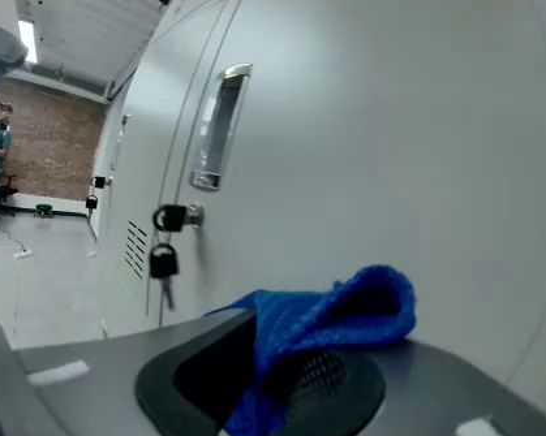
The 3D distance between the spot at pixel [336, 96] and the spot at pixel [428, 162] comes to 2.3 inches.
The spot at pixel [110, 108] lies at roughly 120.7 inches from the camera.
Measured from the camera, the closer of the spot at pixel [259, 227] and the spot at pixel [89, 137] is the spot at pixel [259, 227].
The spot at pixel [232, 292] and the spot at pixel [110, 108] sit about 198.8 inches from each other.
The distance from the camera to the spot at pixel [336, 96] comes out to 3.8 inches.
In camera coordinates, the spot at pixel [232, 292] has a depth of 5.0 inches.
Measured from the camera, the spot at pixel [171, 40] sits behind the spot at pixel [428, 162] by 6.3 inches.
